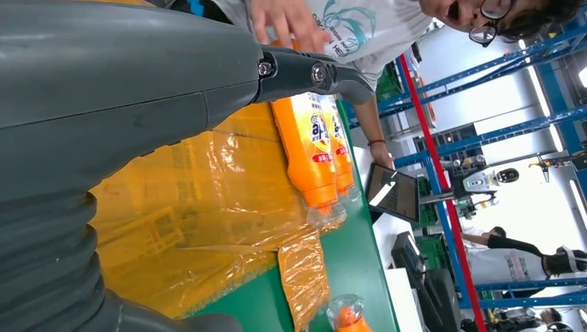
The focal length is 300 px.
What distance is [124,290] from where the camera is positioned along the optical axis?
228 mm
